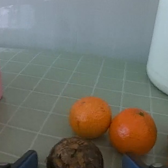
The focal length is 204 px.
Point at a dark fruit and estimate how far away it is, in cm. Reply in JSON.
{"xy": [74, 161], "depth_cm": 14.0}
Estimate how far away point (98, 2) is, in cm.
32.3
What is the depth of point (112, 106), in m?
0.23
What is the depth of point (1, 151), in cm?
17.1
